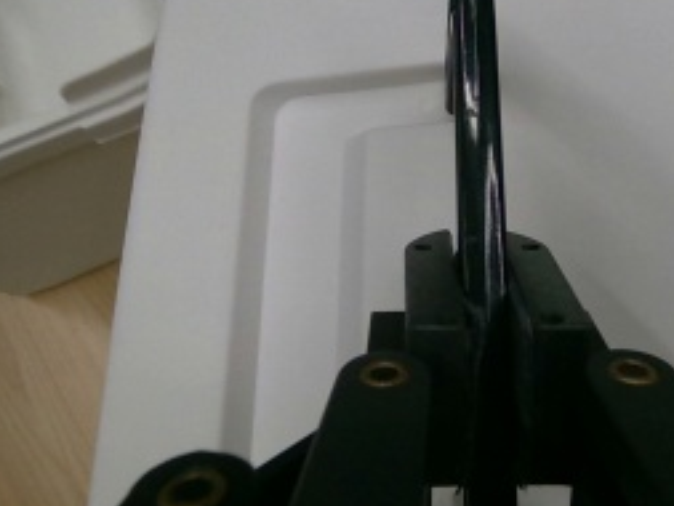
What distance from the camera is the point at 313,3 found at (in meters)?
0.163

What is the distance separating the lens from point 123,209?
295mm

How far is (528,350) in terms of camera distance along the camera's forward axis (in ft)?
0.235

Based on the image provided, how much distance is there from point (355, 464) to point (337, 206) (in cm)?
9.6

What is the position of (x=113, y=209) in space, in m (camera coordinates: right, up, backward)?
(-0.104, 0.021, -0.291)

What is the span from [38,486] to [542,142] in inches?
11.99

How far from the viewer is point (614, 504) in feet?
0.198

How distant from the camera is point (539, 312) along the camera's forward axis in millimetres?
73

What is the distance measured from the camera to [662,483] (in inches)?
1.94

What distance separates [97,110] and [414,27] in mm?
123

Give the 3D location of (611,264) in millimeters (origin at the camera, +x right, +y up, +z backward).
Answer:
(59, -3, -118)

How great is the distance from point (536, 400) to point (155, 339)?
0.097 m

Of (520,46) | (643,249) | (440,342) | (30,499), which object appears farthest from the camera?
(30,499)

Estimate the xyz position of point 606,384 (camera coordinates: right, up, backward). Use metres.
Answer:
(0.031, -0.015, -0.063)

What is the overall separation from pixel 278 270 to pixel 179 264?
2.3 cm

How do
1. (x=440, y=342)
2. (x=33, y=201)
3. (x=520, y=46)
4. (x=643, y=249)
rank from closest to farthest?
(x=440, y=342) → (x=643, y=249) → (x=520, y=46) → (x=33, y=201)

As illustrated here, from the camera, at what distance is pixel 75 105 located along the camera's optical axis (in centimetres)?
21.6

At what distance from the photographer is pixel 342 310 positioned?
5.40 inches

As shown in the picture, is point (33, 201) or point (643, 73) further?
point (33, 201)

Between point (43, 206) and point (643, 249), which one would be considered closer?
point (643, 249)

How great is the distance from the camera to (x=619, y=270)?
11.7 cm

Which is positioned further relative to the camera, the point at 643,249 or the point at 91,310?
the point at 91,310

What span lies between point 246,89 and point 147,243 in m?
0.048
